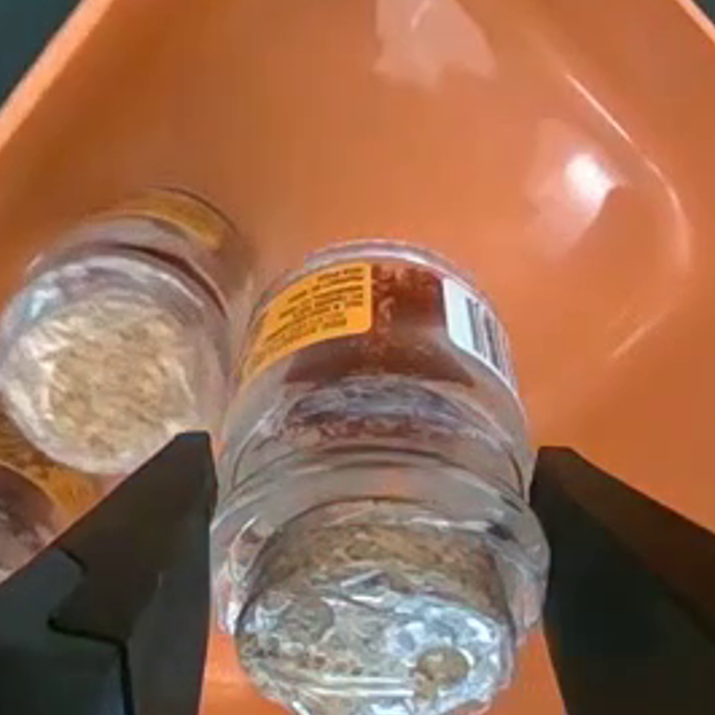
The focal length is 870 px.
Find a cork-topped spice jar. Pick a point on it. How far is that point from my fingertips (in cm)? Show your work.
Where the fingertips would meet: at (394, 473), depth: about 10.9 cm
Cork-topped spice jar: at (377, 547), depth: about 8.6 cm
Forward = object depth - fingertip depth = 8.6 - 10.9 = -2.3 cm
Right of the fingertips: about -0.4 cm
Down from the fingertips: about 0.3 cm
Distance = sqrt(forward^2 + right^2 + down^2) = sqrt((-2.3)^2 + (-0.4)^2 + 0.3^2) = 2.4 cm
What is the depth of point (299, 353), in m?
0.107
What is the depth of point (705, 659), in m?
0.065
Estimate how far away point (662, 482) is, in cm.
16.7
